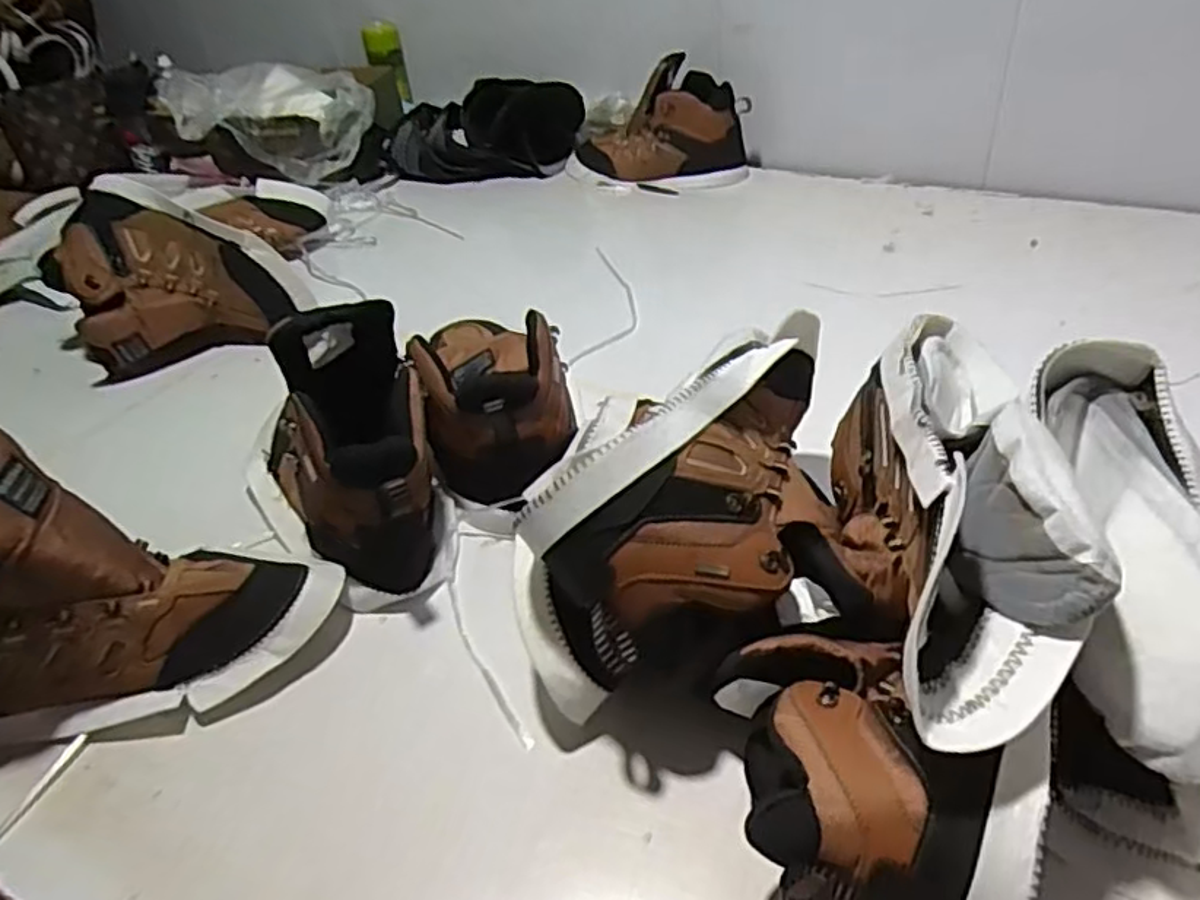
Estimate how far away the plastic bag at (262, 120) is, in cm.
124.8
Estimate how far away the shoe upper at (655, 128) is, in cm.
124.3
